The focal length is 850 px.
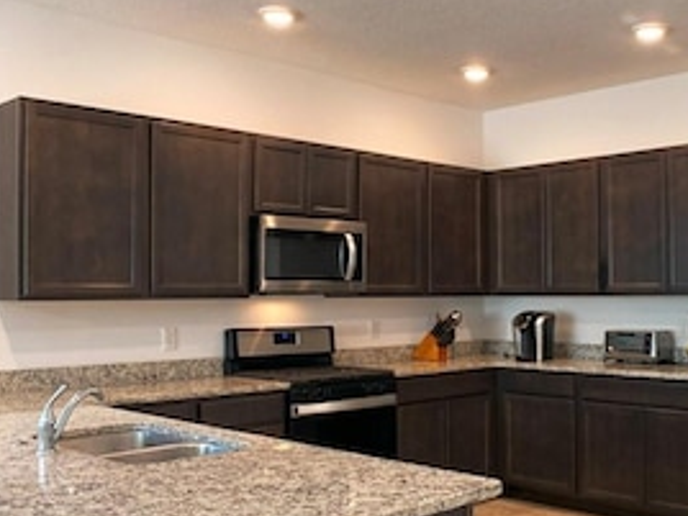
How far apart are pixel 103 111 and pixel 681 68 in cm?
322

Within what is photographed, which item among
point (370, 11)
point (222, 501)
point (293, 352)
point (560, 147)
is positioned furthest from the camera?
point (560, 147)

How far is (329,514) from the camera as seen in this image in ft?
5.12

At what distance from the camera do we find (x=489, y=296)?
5882 millimetres

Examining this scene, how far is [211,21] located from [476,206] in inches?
86.6

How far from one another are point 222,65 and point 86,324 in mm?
1564

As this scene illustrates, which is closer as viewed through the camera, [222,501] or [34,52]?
[222,501]

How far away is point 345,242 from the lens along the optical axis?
4.70 m

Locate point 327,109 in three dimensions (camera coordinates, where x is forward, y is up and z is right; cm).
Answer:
(517, 88, -8)

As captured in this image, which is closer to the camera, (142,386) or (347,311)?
(142,386)

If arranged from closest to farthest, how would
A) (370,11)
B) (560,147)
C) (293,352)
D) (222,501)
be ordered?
(222,501) < (370,11) < (293,352) < (560,147)

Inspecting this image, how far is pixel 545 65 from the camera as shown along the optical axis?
4867 millimetres

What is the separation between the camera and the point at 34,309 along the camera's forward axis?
13.3ft

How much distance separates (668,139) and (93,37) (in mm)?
3280

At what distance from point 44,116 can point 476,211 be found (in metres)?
2.84

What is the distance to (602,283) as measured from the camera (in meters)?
5.03

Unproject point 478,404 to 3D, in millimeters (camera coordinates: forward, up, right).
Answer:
(5115, -898, 834)

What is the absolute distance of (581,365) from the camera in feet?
16.3

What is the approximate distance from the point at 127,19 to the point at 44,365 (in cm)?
167

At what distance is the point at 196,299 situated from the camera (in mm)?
4302

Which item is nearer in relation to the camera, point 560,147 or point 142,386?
point 142,386

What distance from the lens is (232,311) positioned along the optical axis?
468 centimetres

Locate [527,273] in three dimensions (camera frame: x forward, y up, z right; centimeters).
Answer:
(544, -10, 120)
